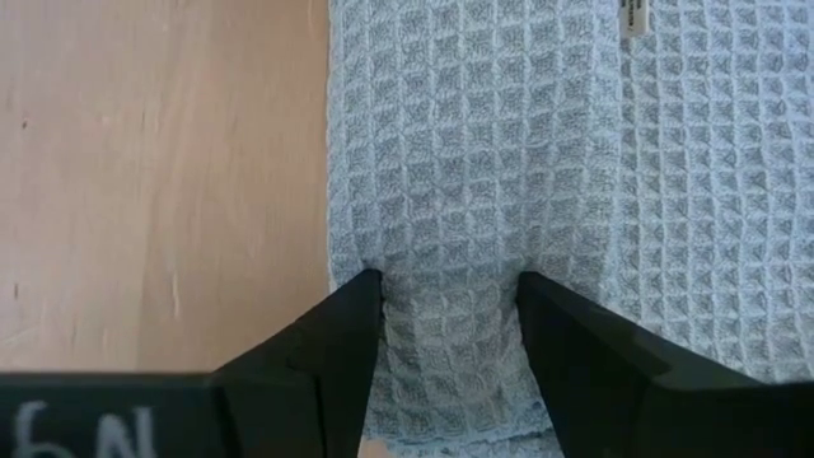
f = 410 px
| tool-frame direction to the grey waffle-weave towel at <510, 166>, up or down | Up |
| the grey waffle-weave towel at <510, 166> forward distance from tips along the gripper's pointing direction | 0.9 cm |
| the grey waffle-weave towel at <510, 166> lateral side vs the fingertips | Right |
